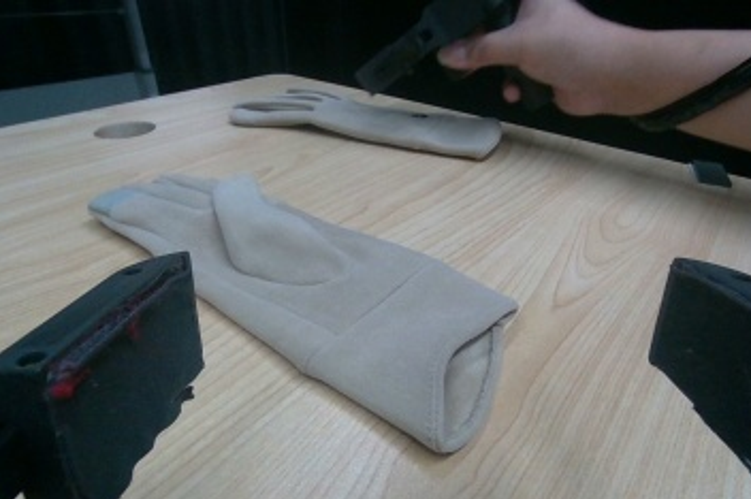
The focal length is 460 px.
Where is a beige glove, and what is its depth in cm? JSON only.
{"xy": [455, 135], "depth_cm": 37.5}
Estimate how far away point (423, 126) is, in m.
0.39
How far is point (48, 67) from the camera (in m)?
1.32
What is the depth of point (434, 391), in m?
0.17
